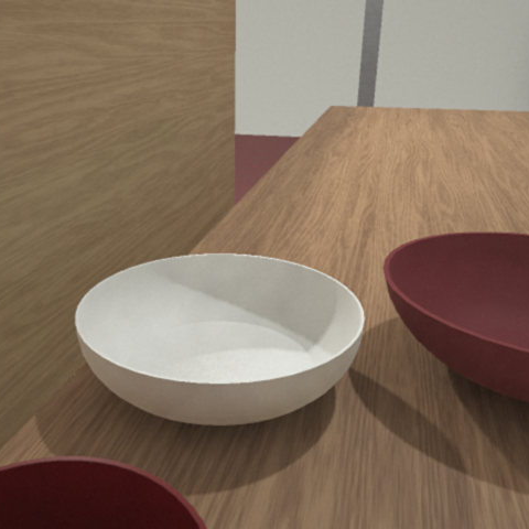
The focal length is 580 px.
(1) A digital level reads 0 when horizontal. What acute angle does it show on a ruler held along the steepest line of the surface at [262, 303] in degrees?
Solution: 47 degrees.
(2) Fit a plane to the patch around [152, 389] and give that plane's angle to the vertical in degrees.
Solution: 6 degrees.
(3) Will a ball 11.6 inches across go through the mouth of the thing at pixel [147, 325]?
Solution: No.
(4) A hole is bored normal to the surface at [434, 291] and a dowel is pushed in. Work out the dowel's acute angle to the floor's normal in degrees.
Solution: 47 degrees.
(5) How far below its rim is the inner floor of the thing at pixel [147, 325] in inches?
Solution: 1.5 inches.
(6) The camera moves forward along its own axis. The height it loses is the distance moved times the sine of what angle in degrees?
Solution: 22 degrees.
